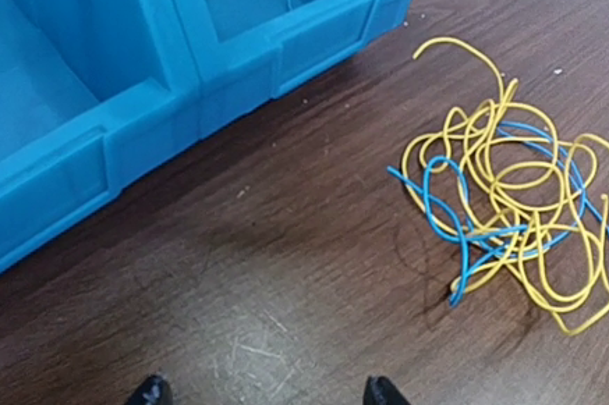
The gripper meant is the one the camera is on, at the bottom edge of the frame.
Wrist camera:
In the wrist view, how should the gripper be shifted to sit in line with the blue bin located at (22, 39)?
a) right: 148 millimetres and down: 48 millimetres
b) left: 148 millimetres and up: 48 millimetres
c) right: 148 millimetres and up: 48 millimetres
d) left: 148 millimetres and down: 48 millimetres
b
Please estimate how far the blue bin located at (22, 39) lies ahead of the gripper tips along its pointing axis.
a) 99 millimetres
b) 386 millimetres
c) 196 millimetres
c
